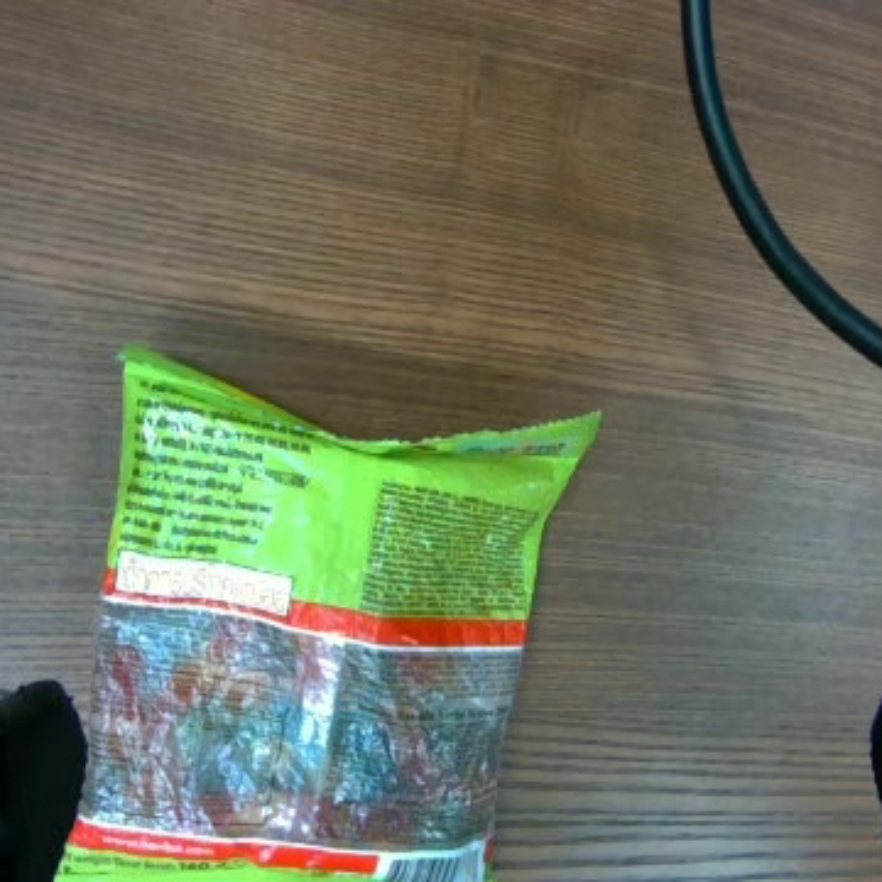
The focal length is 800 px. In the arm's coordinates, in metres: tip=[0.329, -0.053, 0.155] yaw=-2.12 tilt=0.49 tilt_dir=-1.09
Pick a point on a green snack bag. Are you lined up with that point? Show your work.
Green snack bag: at (319, 579)
Going straight down, the gripper lands at: (351, 542)
Error right in the picture ≈ -0.008 m
Error up in the picture ≈ -0.011 m
Picture right, in the arm's axes = (cos(yaw), sin(yaw)) = (cos(-2.12), sin(-2.12)) = (-0.522, -0.853)
Picture up, in the arm's axes = (-sin(yaw), cos(yaw)) = (0.853, -0.522)
Move = error right · picture right + error up · picture up = -0.008 · (-0.522, -0.853) + (-0.011) · (0.853, -0.522) = (-0.005, 0.013) m
Target = tip + move = (0.329, -0.053) + (-0.005, 0.013) = (0.324, -0.040) m
Distance to move = √((-0.005)² + 0.013²) = 0.014 m
Lined up (within 0.02 m)? 0.014 < 0.02, so yes
